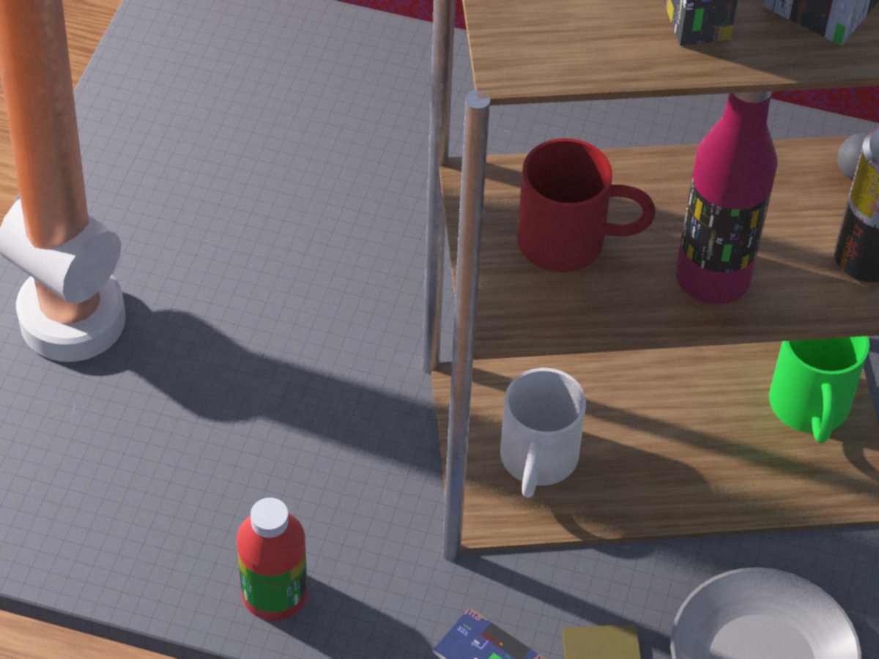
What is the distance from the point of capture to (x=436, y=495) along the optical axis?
1.929 meters

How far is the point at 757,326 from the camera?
168.3cm

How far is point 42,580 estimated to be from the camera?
1.867 meters

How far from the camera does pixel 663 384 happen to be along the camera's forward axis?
2.000 m

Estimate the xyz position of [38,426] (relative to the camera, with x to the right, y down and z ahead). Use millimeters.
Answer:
(-362, 88, 1963)

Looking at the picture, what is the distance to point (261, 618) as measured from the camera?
1.849 m

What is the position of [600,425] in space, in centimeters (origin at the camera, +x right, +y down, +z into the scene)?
(14.6, 8.7, 197.0)

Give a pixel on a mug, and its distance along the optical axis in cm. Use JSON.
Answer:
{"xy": [573, 224], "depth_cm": 166.4}

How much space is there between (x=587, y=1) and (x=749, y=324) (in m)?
0.326

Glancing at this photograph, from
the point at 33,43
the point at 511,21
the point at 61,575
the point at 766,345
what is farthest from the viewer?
the point at 766,345

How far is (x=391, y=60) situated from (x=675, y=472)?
1.873 feet

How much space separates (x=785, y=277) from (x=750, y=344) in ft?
1.056

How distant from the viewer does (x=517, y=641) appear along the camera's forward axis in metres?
1.842

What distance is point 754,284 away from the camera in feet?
5.604

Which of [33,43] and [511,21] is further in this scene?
[33,43]

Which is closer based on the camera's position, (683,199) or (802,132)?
(683,199)

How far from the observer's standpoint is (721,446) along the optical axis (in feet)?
6.431

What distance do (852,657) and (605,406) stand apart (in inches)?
12.85
